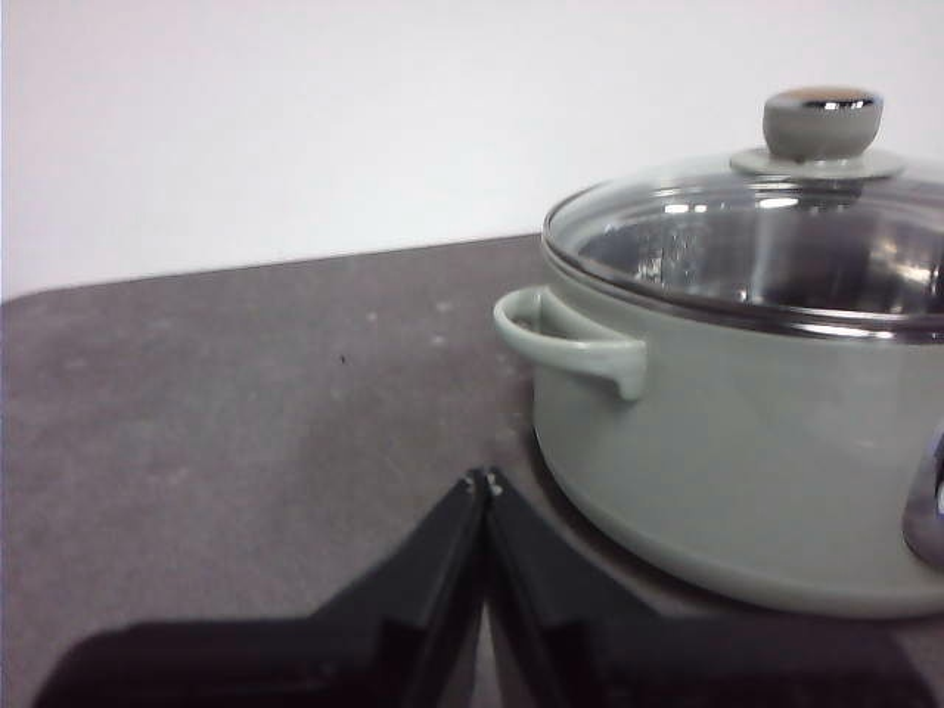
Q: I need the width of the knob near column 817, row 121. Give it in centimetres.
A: 3.0 cm
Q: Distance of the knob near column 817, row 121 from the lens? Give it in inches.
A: 10.7 in
